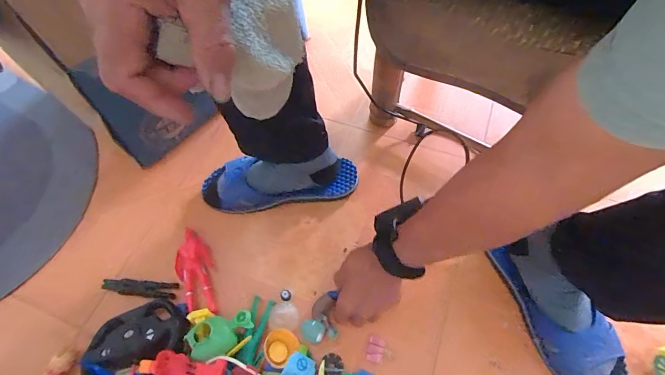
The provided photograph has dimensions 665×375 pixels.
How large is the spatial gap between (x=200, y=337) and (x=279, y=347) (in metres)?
0.108

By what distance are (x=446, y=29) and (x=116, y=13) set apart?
0.395m

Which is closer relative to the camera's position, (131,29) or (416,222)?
(131,29)

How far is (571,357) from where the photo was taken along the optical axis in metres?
0.443

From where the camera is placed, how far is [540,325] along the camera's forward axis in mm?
472

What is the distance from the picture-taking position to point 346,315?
0.453 meters

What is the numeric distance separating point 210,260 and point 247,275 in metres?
0.063

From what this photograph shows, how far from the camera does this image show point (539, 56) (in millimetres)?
411

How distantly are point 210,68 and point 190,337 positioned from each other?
38.9 centimetres

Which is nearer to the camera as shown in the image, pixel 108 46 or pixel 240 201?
pixel 108 46

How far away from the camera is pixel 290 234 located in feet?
1.927

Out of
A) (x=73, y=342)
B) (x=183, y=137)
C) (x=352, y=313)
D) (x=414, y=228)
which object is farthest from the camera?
(x=183, y=137)

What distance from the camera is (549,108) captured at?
25.6 centimetres

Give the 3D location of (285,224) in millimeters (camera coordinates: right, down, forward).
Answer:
(-81, 64, 598)

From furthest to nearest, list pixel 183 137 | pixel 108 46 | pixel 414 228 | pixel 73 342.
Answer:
pixel 183 137
pixel 73 342
pixel 414 228
pixel 108 46

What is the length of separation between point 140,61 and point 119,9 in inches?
1.07

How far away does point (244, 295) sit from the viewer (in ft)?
1.735

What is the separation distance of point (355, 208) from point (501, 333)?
286 millimetres

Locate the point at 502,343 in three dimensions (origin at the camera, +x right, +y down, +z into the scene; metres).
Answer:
(0.243, 0.222, 0.495)

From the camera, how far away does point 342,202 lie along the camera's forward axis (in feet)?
1.987

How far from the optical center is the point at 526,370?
47.5cm

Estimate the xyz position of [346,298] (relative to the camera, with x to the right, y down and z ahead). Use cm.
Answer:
(1.8, 14.2, 44.1)

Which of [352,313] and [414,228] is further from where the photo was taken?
[352,313]
